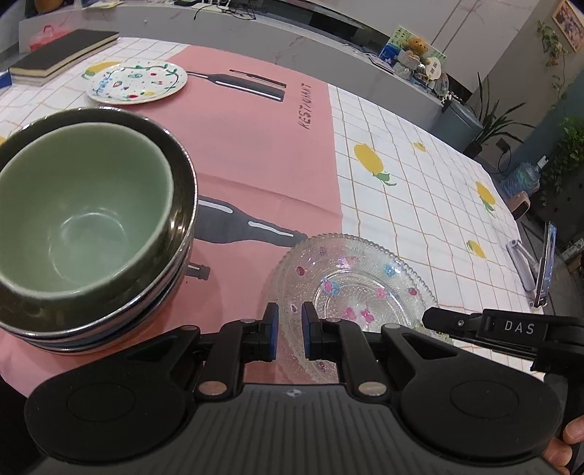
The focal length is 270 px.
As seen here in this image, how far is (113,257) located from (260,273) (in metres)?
0.112

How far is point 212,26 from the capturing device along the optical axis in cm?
106.1

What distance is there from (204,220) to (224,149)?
97mm

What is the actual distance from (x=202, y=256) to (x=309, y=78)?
452 mm

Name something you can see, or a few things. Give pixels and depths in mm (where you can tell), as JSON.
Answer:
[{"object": "clear glass plate", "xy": [350, 281]}, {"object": "painted white plate", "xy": [137, 82], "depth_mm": 282}, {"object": "metal stand", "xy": [544, 263]}]

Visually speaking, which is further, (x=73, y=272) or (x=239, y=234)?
(x=239, y=234)

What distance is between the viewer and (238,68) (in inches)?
15.82

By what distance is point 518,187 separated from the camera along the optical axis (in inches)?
68.76

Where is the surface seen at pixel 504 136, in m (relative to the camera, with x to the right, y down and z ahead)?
(1.785, -0.915, 1.634)

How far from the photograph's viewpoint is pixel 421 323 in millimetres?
189

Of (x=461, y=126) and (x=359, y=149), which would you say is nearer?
(x=359, y=149)

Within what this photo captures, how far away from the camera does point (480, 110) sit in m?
1.424

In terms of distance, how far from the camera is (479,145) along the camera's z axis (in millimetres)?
1511

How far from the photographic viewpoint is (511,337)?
115 mm

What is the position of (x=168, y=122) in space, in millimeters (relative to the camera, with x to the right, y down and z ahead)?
(-140, -138, 264)

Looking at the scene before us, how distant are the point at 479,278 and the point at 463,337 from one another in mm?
234

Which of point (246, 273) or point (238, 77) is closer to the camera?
point (246, 273)

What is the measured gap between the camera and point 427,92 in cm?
137.1
